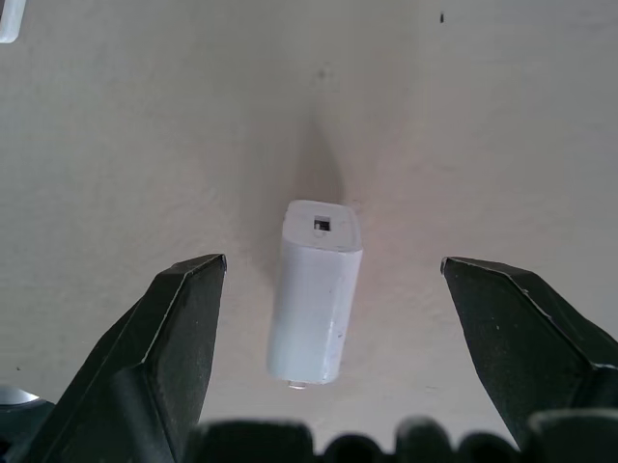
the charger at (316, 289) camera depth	0.11 m.
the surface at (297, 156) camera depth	0.13 m.
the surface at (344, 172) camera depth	0.13 m.
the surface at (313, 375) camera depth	0.12 m.
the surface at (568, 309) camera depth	0.07 m.
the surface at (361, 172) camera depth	0.13 m.
